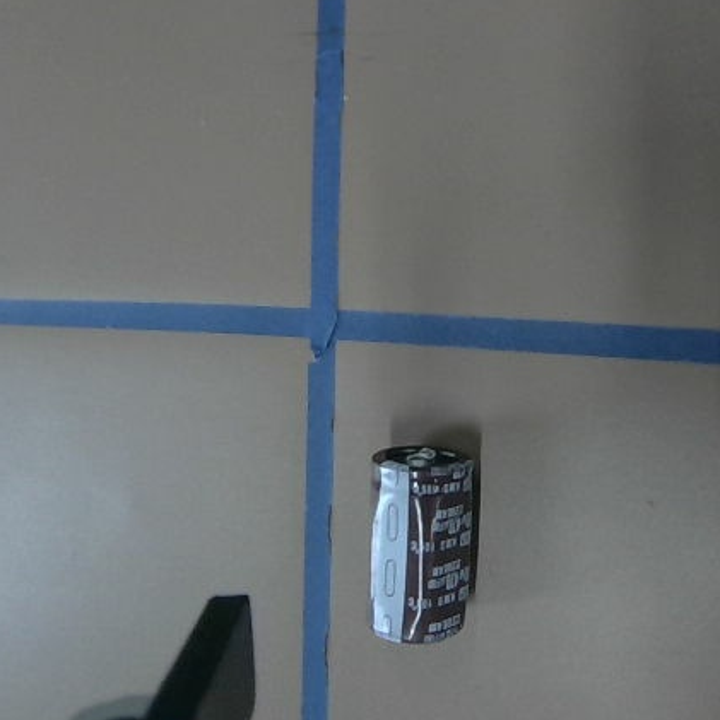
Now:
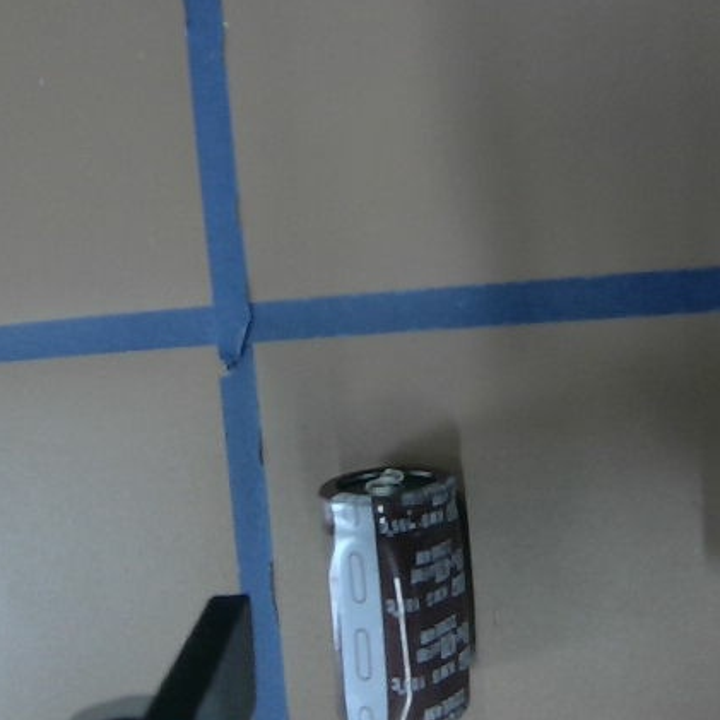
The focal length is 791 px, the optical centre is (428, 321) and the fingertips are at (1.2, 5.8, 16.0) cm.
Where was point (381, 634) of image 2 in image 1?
[405, 564]
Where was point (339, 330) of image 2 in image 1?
[402, 339]
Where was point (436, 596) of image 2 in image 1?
[448, 543]
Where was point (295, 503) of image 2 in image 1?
[353, 463]
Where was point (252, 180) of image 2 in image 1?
[351, 218]
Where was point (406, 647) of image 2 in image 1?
[421, 576]
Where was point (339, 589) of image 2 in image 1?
[379, 529]
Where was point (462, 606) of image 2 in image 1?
[466, 554]
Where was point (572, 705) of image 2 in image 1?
[540, 641]
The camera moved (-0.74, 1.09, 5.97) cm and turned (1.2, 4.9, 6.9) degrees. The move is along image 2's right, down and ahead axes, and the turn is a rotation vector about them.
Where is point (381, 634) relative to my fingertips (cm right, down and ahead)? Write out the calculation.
Match in image 1: (405, 564)
Lens distortion: small
Corrected for the turn = (405, 564) rotated by (-1.2, -4.9, -6.9) degrees = (368, 588)
Shift in y = 588 − 634 = -46 px
Pixels from centre = 588 − 321 = 267 px
Depth = (focal length × move down − pixels from centre × move ahead) / shift = (791 × 1.09 − 267 × 5.97) / (-46) = (862.19 − 1593.99) / (-46) = -731.8 / (-46) = 15.9 cm
Right of the camera = (x − centre x) × depth / focal length = (381 − 428) × 15.9 / 791 = -0.9 cm
Down from the camera = (y − centre y) × depth / focal length = (634 − 321) × 15.9 / 791 = 6.3 cm
From the fingertips = (right, down, depth) − fingertips = (-0.9, 6.3, 15.9) − (1.2, 5.8, 16.0) = (-2.1, 0.5, -0.1) cm
Between the fingers? maybe
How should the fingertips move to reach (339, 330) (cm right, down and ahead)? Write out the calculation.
Match in image 1: (402, 339)
Lens distortion: small
Corrected for the turn = (402, 339) rotated by (-1.2, -4.9, -6.9) degrees = (337, 363)
Shift in y = 363 − 330 = 33 px
Pixels from centre = 363 − 321 = 42 px
Depth = (focal length × move down − pixels from centre × move ahead) / shift = (791 × 1.09 − 42 × 5.97) / 33 = (862.19 − 250.74) / 33 = 611.45 / 33 = 18.5 cm
Right of the camera = (x − centre x) × depth / focal length = (339 − 428) × 18.5 / 791 = -2.1 cm
Down from the camera = (y − centre y) × depth / focal length = (330 − 321) × 18.5 / 791 = 0.2 cm
From the fingertips = (right, down, depth) − fingertips = (-2.1, 0.2, 18.5) − (1.2, 5.8, 16.0) = (-3.3, -5.6, 2.5) cm
Between the fingers? no
